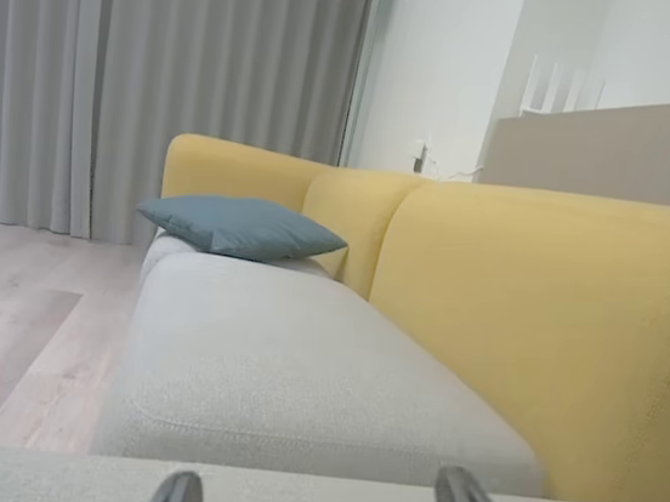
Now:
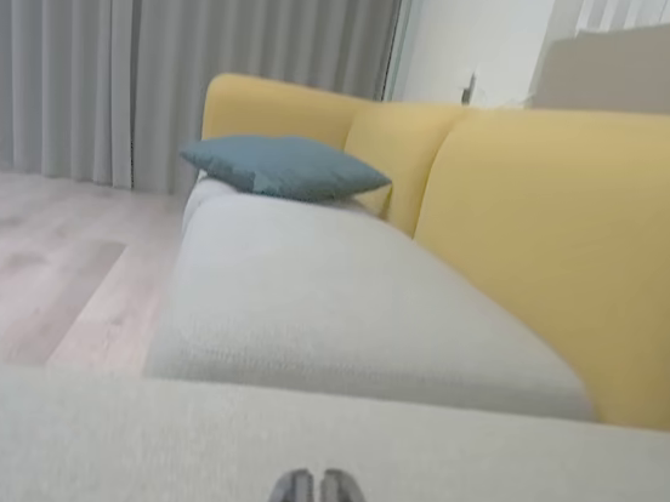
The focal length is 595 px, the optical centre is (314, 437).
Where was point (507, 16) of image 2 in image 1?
[457, 93]
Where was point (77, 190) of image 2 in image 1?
[32, 239]
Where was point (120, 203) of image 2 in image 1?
[77, 252]
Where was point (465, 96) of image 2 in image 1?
[417, 165]
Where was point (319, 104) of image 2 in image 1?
[278, 167]
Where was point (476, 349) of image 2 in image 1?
[430, 420]
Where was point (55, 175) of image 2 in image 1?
[10, 222]
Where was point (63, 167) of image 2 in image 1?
[20, 215]
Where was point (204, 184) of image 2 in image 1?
[162, 241]
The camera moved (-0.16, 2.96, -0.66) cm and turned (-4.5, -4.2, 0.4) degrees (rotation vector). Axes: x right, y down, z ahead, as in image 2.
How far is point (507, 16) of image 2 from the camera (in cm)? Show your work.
Match in image 1: (457, 93)
Lens distortion: too large to triangulate
Depth by eye ≈ 190.6 cm
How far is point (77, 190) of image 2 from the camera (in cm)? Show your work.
Match in image 1: (32, 239)
Lens distortion: small
Corrected for the turn = (32, 239) rotated by (4.5, 4.2, -0.4) degrees = (75, 195)
Shift in y = 195 - 190 = 5 px, too small to triangulate
Depth by eye ≈ 309.5 cm
